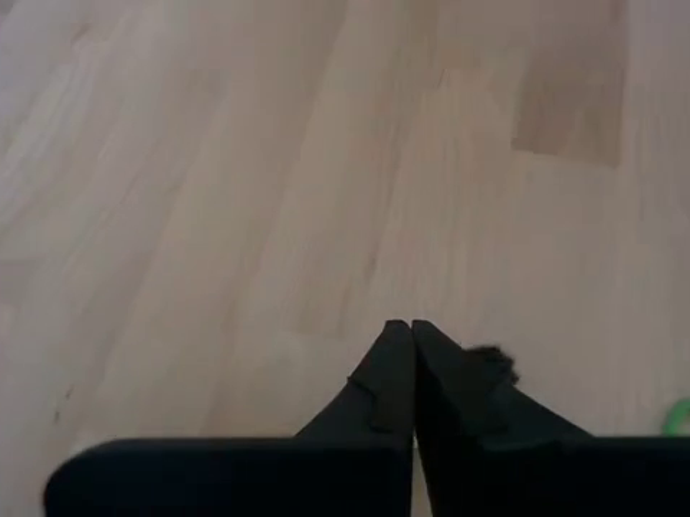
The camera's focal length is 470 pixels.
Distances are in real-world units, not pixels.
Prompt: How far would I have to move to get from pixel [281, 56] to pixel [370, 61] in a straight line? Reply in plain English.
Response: Best guess: 41 mm.

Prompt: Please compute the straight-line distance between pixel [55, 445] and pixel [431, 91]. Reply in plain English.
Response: About 195 mm apart.

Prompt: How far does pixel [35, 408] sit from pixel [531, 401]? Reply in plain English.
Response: Roughly 170 mm in a straight line.

